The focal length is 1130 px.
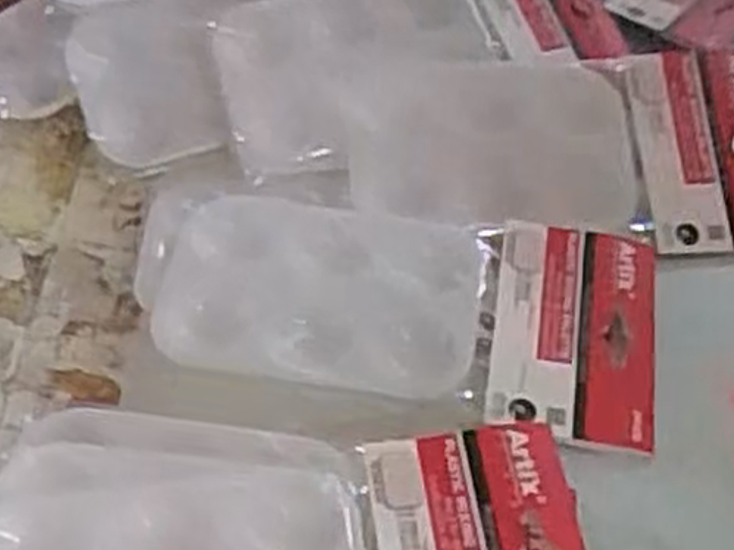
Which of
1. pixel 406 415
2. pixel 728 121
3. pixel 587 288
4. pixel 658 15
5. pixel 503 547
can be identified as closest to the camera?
pixel 503 547

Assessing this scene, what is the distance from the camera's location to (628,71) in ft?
1.69

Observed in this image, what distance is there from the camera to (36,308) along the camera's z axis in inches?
18.63

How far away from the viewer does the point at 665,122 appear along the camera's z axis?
1.637 feet

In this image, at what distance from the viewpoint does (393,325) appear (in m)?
0.44

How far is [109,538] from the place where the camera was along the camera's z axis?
1.142ft

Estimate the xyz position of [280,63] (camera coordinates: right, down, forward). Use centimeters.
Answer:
(-4.0, -9.6, 52.2)

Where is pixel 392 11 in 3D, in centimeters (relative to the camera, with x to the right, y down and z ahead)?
(1.2, -12.2, 52.7)

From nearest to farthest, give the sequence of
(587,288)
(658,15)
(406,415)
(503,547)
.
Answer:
(503,547) < (406,415) < (587,288) < (658,15)

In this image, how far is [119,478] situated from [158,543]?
1.40 inches

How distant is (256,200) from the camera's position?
0.47 m

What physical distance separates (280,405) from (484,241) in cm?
10.9

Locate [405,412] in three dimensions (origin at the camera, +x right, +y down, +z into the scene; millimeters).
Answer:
(14, 51, 413)

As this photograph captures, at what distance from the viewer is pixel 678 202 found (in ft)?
1.59

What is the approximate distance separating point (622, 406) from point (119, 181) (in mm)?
253

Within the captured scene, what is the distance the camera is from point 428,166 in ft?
1.67

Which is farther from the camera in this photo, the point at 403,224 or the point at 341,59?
the point at 341,59

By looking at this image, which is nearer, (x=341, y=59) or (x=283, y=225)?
(x=283, y=225)

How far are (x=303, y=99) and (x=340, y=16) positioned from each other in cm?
4.2

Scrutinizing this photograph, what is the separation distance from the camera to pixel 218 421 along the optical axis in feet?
1.35

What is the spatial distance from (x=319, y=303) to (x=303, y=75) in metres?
0.13

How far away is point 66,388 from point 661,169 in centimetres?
26.4

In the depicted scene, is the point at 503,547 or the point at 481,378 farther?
the point at 481,378
